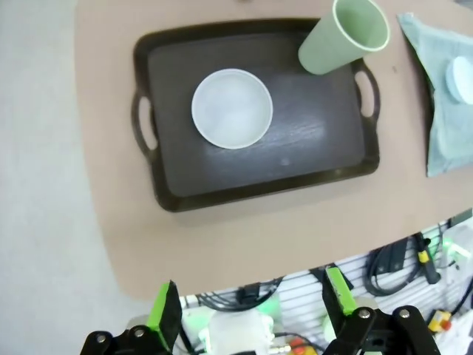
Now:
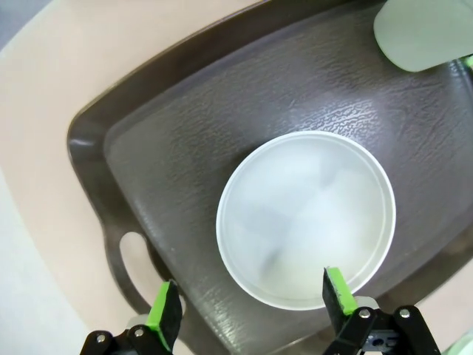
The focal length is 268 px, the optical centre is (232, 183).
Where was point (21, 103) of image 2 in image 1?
[99, 20]
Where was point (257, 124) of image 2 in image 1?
[209, 72]
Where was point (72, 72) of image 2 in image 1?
[134, 18]
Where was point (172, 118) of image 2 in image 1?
[173, 56]
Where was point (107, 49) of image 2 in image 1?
[156, 15]
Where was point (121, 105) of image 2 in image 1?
[153, 42]
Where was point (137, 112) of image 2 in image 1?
[159, 48]
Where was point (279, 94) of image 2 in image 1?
[224, 63]
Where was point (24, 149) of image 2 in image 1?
[91, 43]
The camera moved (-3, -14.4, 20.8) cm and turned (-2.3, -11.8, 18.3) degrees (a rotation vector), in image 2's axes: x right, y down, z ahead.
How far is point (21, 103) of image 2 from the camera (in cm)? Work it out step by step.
In image 1: (99, 20)
Lens distortion: too large to triangulate
Estimated depth ≈ 18.8 cm
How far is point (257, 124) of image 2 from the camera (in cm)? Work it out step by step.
In image 1: (209, 72)
Lens distortion: too large to triangulate
Estimated depth ≈ 20.2 cm
